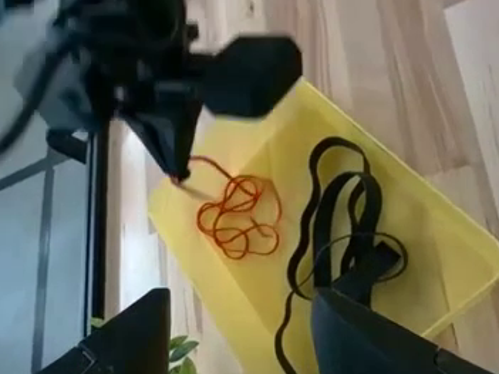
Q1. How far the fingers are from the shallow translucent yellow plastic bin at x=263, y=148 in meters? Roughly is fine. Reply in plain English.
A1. The shallow translucent yellow plastic bin is 0.37 m away.

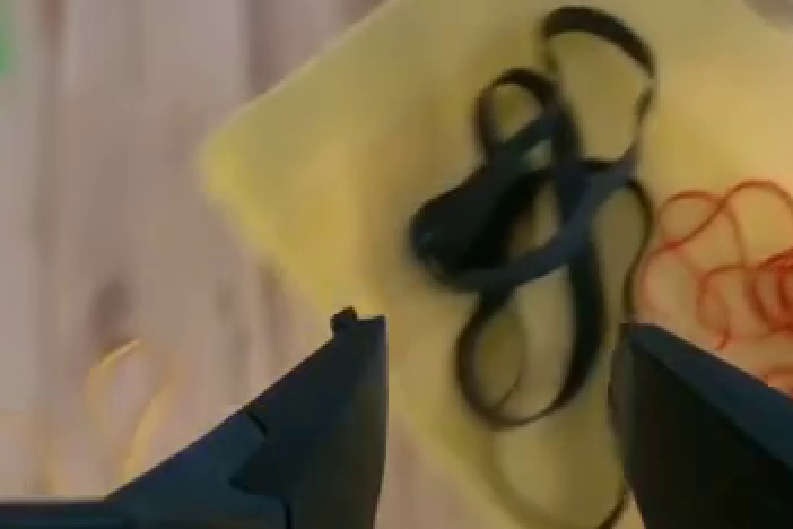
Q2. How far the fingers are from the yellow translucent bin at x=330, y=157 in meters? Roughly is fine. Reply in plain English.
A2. The yellow translucent bin is 0.23 m away.

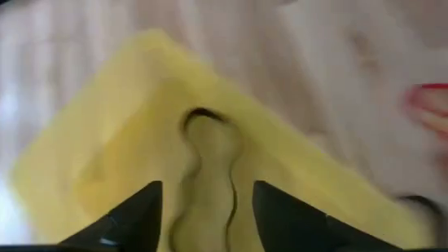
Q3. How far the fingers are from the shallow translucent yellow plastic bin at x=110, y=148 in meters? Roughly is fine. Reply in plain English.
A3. The shallow translucent yellow plastic bin is 0.20 m away.

